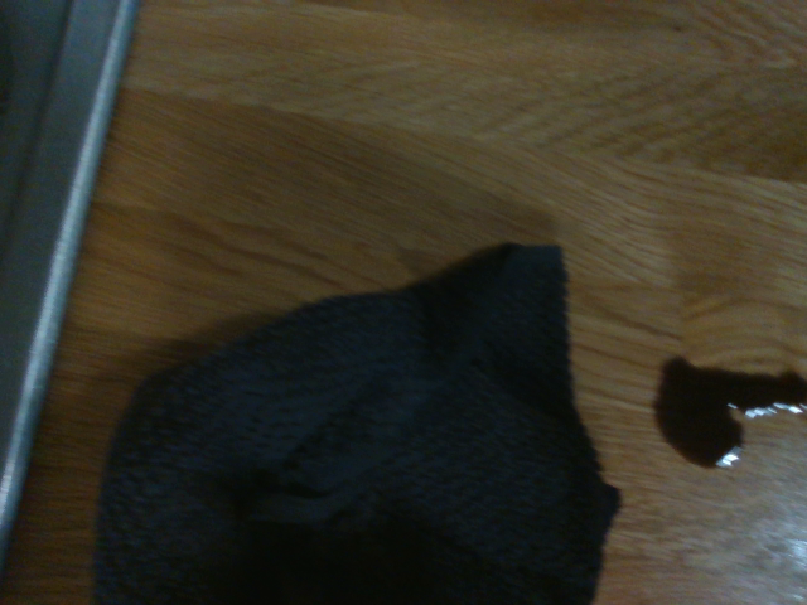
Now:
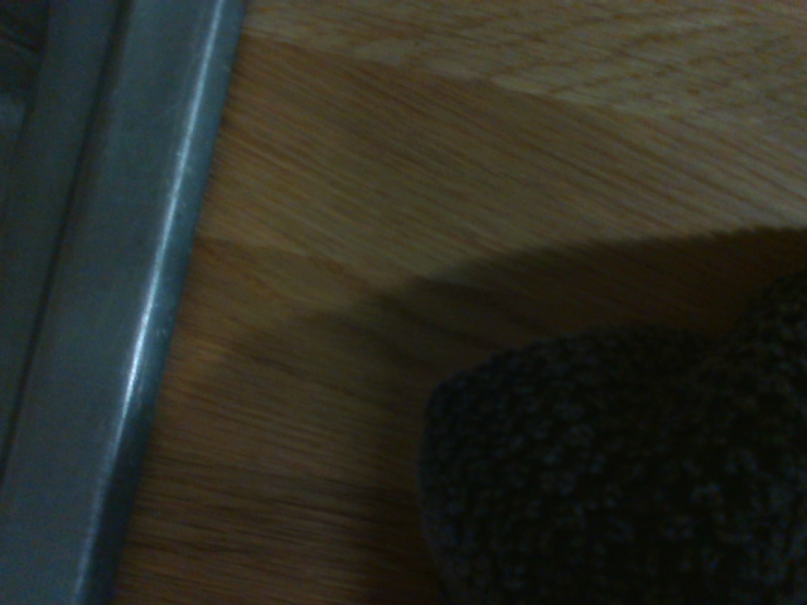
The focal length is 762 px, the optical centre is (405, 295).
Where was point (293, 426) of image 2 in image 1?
[149, 308]
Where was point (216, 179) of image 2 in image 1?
[105, 170]
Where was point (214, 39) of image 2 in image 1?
[102, 90]
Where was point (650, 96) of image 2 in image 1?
[366, 110]
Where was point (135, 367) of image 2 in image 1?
[54, 272]
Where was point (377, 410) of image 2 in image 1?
[199, 297]
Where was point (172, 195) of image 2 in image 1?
[75, 177]
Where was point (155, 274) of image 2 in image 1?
[65, 221]
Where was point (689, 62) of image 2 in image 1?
[390, 89]
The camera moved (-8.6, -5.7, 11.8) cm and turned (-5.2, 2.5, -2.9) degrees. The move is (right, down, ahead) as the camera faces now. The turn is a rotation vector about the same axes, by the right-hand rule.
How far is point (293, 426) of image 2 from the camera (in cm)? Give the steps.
In image 1: (149, 308)
Lens distortion: small
With the camera's turn undone = (149, 308) rotated by (5.2, -2.5, 2.9) degrees = (112, 224)
Shift in y = 224 - 426 = -202 px
Pixels from centre = 224 - 295 = -71 px
Depth = (focal length * move down - pixels from centre * move ahead) / shift = (762 * (-5.7) - (-71) * 11.8) / (-202) = (-4343.4 - (-837.8)) / (-202) = -3505.6 / (-202) = 17.4 cm
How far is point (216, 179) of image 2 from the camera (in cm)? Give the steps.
In image 1: (105, 170)
Lens distortion: small
With the camera's turn undone = (105, 170) rotated by (5.2, -2.5, 2.9) degrees = (68, 78)
Shift in x = 68 - 216 = -148 px
Pixels from centre = 68 - 405 = -337 px
Depth = (focal length * move right - pixels from centre * move ahead) / shift = (762 * (-8.6) - (-337) * 11.8) / (-148) = (-6553.2 - (-3976.6)) / (-148) = -2576.6 / (-148) = 17.4 cm
